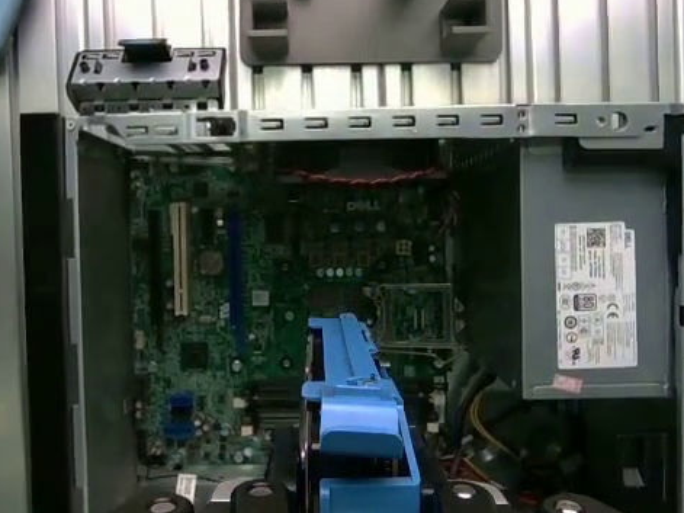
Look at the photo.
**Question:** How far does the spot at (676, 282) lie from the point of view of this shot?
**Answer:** Approximately 30.7 centimetres

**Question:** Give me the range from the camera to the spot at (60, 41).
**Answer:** Approximately 43.9 centimetres

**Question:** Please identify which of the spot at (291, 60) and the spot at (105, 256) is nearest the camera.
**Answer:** The spot at (105, 256)

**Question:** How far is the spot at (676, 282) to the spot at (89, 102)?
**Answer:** Approximately 33.7 centimetres

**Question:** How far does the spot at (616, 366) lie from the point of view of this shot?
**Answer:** Approximately 31.3 centimetres

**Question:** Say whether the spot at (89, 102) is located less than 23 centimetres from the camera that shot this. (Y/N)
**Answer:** N

